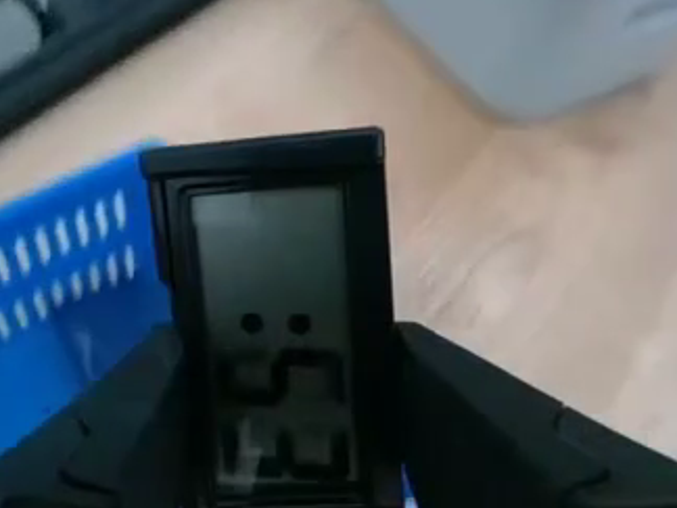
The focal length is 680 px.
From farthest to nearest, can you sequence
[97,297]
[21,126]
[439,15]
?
[439,15] → [21,126] → [97,297]

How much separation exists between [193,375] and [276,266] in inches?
0.84

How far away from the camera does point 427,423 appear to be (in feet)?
0.30

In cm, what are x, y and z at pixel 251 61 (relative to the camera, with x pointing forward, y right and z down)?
(33.5, -4.4, -9.7)

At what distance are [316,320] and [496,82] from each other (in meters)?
0.26

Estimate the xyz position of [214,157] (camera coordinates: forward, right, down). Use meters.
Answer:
(0.101, -0.019, -0.015)

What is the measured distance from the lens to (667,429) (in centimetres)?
26.8

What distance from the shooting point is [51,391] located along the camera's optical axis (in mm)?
220

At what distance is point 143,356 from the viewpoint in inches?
3.47

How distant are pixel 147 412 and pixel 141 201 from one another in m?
0.17

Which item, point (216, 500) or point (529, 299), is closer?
point (216, 500)

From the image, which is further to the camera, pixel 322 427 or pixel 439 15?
pixel 439 15

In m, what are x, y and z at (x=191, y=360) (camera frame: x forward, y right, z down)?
(0.106, -0.024, 0.017)

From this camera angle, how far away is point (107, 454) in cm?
6.2

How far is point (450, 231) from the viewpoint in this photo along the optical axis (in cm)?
29.9

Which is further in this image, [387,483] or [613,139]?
[613,139]

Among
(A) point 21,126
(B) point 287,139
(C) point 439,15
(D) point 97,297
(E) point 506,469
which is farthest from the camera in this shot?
(C) point 439,15

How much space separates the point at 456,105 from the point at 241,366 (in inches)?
10.44

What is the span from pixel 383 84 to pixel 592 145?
0.339 feet

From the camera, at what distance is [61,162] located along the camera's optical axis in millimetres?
280

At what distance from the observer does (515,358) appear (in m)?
0.27

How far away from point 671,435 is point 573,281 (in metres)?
0.07

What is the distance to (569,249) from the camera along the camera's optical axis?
30.6cm
